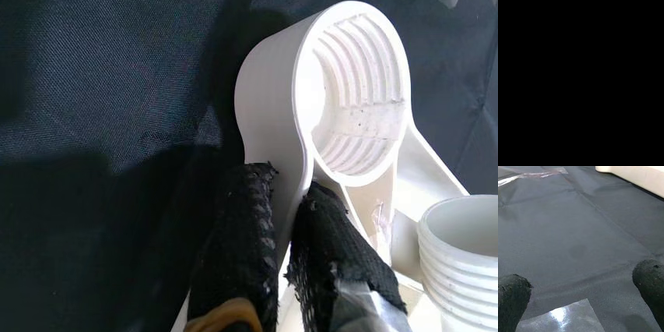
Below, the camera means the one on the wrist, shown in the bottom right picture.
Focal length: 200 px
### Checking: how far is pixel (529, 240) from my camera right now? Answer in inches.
Close to 8.3 in.

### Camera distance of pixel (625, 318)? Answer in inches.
I'd estimate 4.9 in.

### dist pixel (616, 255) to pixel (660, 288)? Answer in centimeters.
About 10.4 cm apart.

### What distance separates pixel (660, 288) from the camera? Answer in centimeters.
Around 8.0 cm.

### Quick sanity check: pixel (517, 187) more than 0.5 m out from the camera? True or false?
false

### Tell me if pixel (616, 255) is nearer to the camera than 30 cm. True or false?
true

